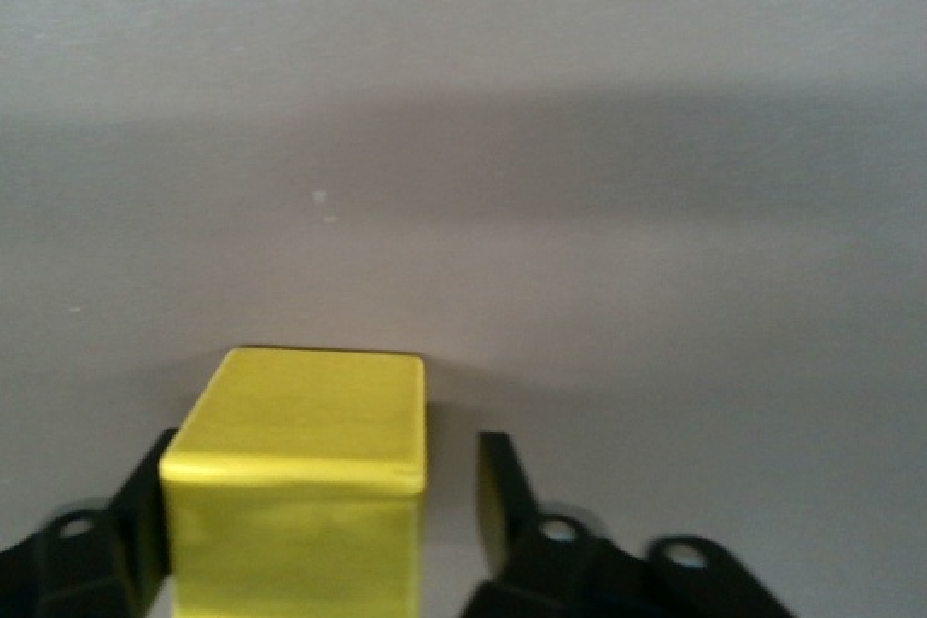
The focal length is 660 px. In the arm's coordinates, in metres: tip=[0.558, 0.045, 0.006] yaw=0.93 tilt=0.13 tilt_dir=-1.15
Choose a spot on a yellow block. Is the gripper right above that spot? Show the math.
Yellow block: at (296, 466)
Spot straight below the gripper: (341, 463)
Error right in the picture: about -0.003 m
Error up in the picture: about 0.024 m
Picture right, in the arm's axes = (cos(yaw), sin(yaw)) = (cos(0.93), sin(0.93)) = (0.598, 0.802)
Picture up, in the arm's axes = (-sin(yaw), cos(yaw)) = (-0.802, 0.598)
Move = error right * picture right + error up * picture up = -0.003 * (0.598, 0.802) + 0.024 * (-0.802, 0.598) = (-0.021, 0.012) m
Target = tip + move = (0.558, 0.045) + (-0.021, 0.012) = (0.537, 0.057) m
Length of the move = sqrt((-0.021)^2 + 0.012^2) = 0.024 m
Lined up (within 0.02 m)? 0.024 >= 0.02, so no
